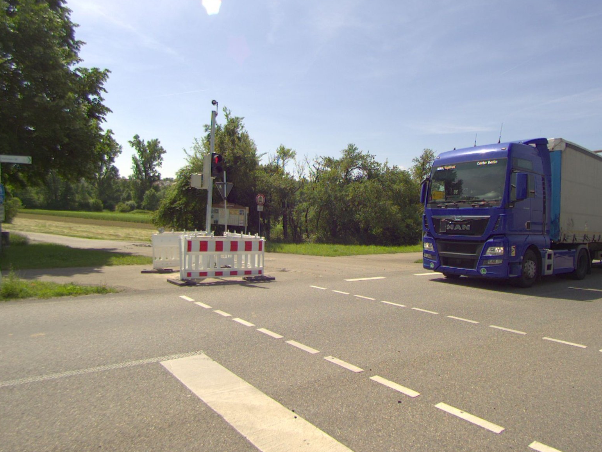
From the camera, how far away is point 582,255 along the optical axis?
512 inches

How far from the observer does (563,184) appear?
11.3 meters

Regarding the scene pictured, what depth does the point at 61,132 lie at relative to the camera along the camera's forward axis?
15.0 m

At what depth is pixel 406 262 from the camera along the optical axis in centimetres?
1541

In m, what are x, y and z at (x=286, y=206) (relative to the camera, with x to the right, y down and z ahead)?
(-1.04, -1.26, 26.16)

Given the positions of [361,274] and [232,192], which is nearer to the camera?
[361,274]

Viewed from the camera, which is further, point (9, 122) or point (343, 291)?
point (9, 122)

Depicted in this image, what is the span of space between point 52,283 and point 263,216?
15.2 meters

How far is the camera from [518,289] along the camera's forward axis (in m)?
9.61

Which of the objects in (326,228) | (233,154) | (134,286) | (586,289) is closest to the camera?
(134,286)

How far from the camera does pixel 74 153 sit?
1551cm

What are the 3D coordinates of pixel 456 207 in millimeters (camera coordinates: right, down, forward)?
(4381, -490, 10885)

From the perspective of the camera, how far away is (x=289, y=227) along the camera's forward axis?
81.3 feet

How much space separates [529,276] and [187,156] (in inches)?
699

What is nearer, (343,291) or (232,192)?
(343,291)

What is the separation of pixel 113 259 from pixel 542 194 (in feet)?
42.9

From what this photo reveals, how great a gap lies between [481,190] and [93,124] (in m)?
14.8

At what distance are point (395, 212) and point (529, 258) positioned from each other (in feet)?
54.0

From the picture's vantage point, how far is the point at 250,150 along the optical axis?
20912mm

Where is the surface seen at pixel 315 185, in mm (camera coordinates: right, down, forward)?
(944, -2631, 25995)

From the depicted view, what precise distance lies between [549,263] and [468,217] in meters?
2.80

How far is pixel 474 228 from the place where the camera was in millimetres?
10451

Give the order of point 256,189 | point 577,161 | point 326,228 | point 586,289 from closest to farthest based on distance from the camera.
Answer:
point 586,289 < point 577,161 < point 256,189 < point 326,228
